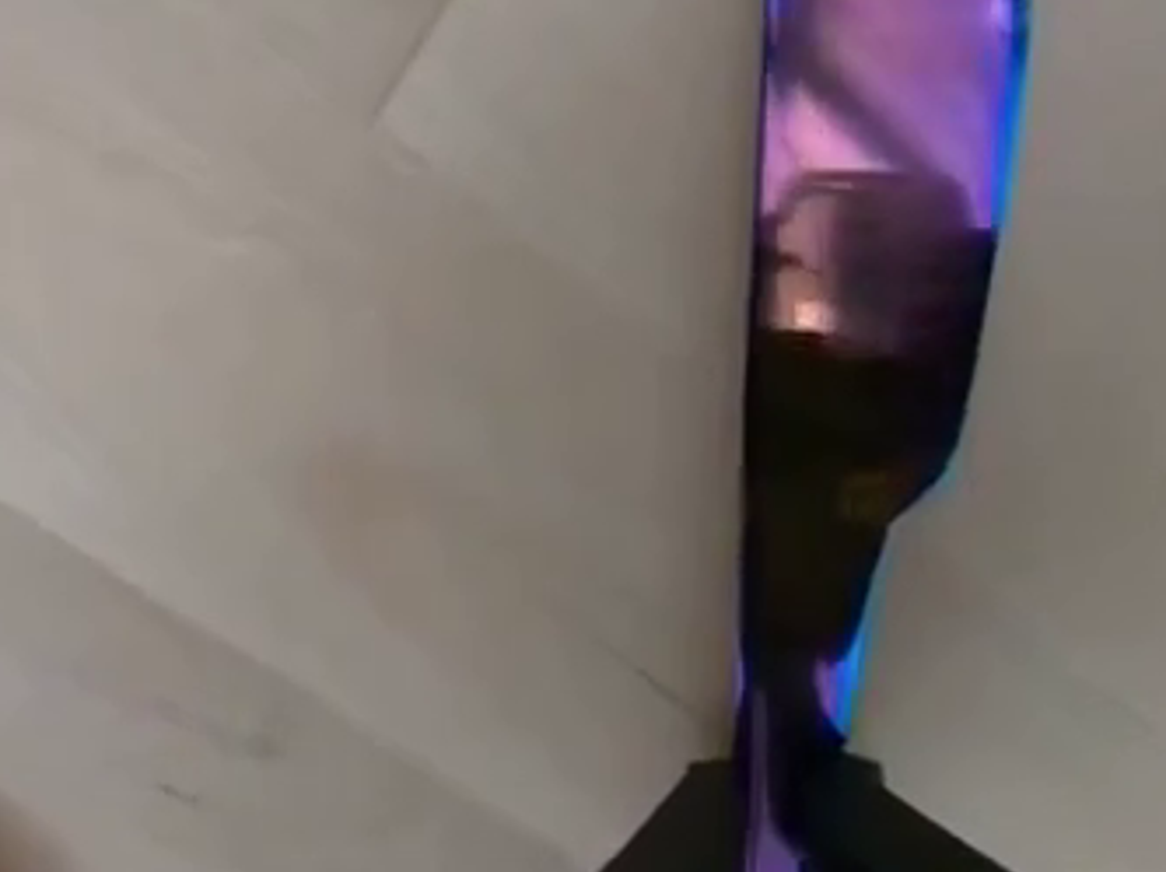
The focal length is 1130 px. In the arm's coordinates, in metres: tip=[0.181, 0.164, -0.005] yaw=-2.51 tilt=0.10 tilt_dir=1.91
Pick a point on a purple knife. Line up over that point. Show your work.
Purple knife: at (884, 173)
Where the gripper would land: (769, 790)
Error right in the picture ≈ 0.006 m
Error up in the picture ≈ 0.057 m
Picture right, in the arm's axes = (cos(yaw), sin(yaw)) = (cos(-2.51), sin(-2.51)) = (-0.807, -0.590)
Picture up, in the arm's axes = (-sin(yaw), cos(yaw)) = (0.590, -0.807)
Move = error right × picture right + error up × picture up = 0.006 × (-0.807, -0.590) + 0.057 × (0.590, -0.807) = (0.029, -0.050) m
New position = tip + move = (0.181, 0.164) + (0.029, -0.050) = (0.210, 0.114) m
Distance to move = √(0.029² + (-0.050)²) = 0.058 m
Already lined up (within 0.02 m)? 0.058 ≥ 0.02, so no
